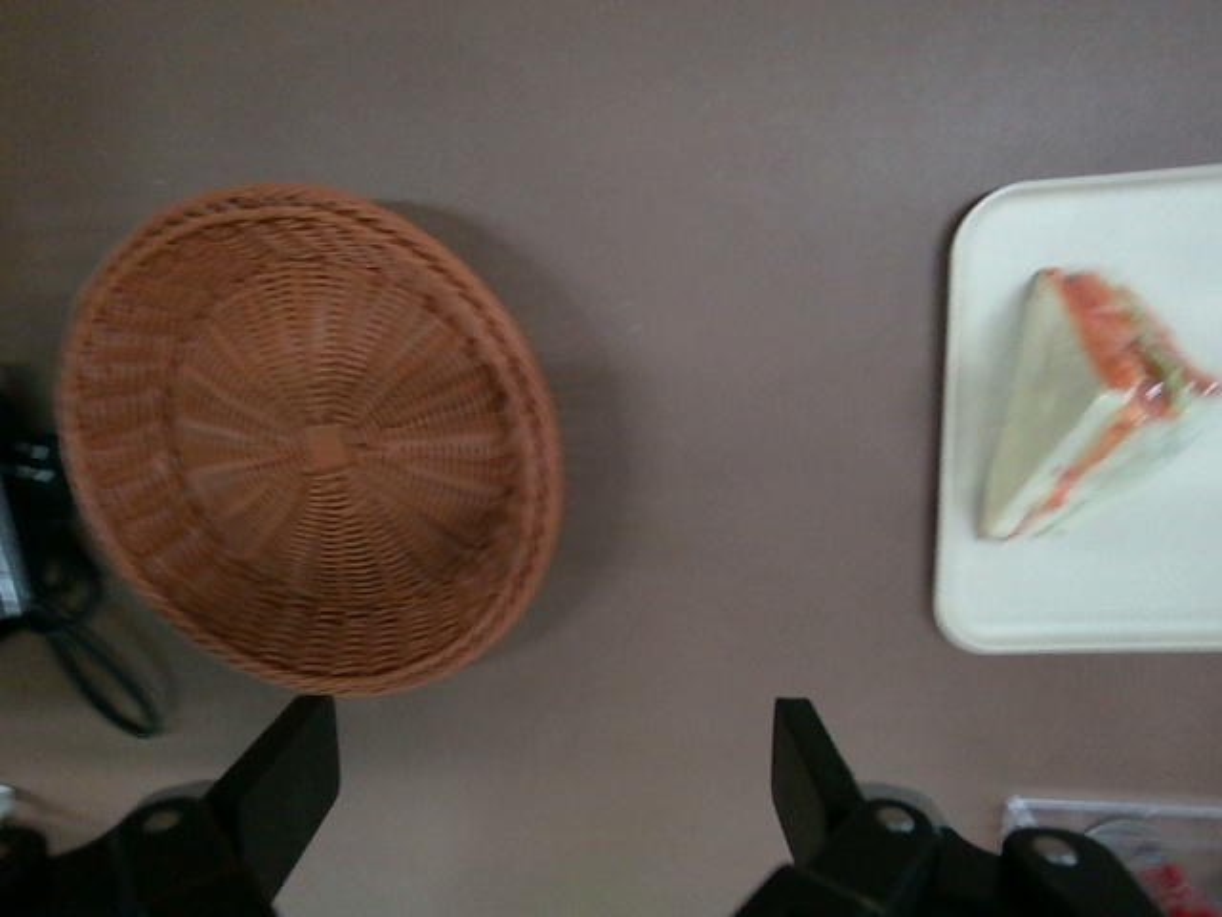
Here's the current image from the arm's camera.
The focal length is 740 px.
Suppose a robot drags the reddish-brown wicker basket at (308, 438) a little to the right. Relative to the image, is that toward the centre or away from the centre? Toward the centre.
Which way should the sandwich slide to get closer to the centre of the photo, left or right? Left.
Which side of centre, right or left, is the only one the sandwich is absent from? Left.
